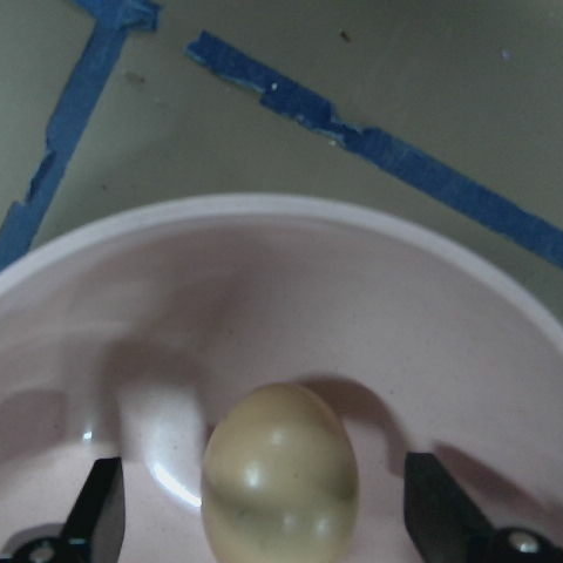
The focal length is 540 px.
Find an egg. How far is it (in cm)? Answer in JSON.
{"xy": [279, 463], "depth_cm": 13.4}
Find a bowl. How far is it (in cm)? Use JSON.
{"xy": [117, 340], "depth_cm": 15.4}
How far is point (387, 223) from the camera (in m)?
0.158
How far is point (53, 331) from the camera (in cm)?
15.1
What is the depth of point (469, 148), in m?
0.156
